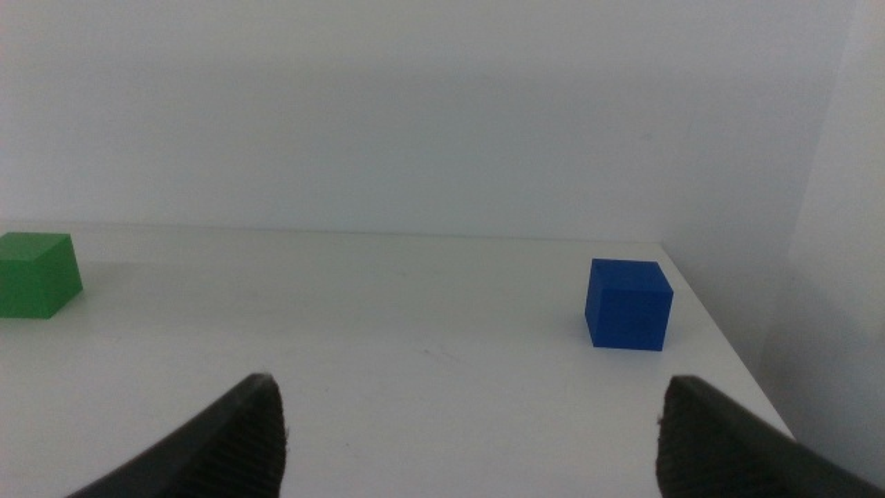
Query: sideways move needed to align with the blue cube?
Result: right by 133 mm
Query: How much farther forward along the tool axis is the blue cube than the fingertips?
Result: 326 mm
